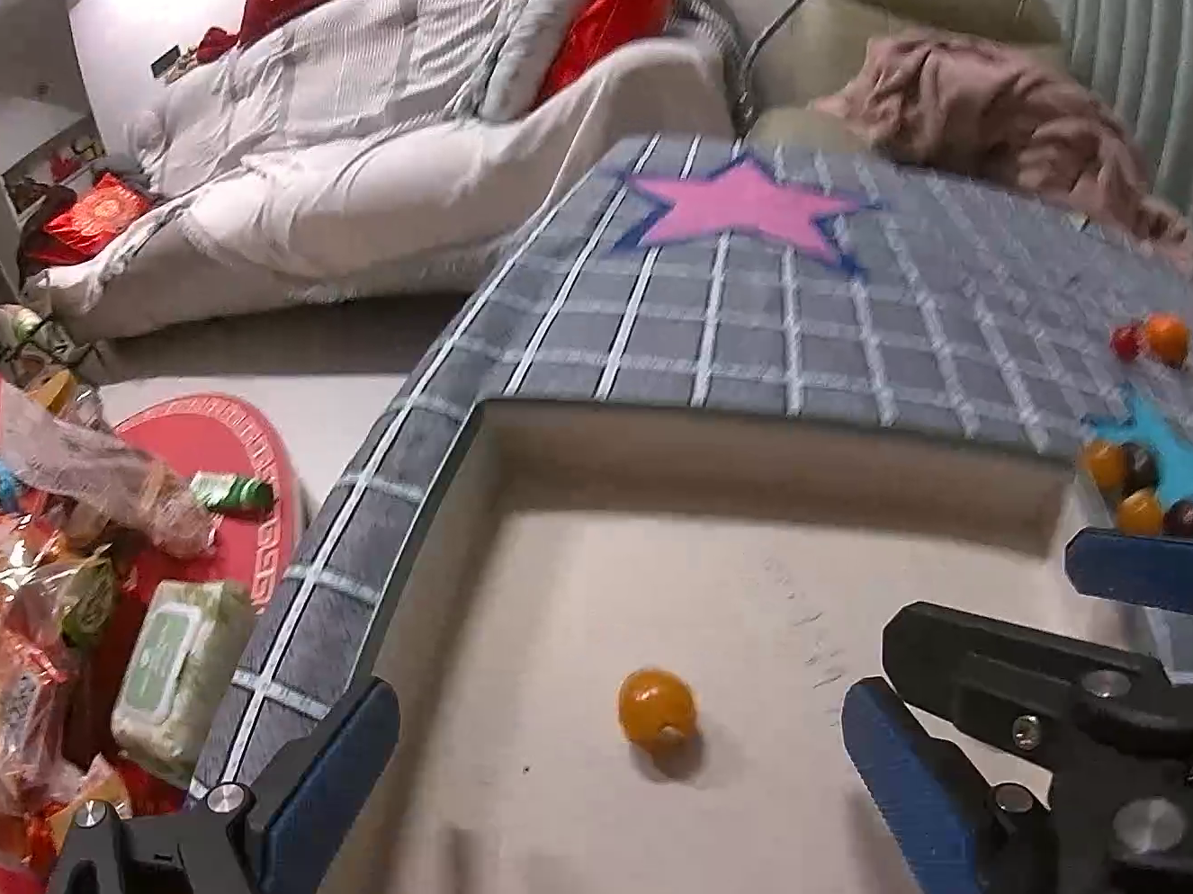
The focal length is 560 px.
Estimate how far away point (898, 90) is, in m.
0.568
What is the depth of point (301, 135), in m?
1.174
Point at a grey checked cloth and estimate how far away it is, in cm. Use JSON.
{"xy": [976, 320], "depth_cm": 24.9}
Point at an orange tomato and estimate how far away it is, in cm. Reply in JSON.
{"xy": [657, 701], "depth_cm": 12.4}
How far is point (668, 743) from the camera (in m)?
0.124
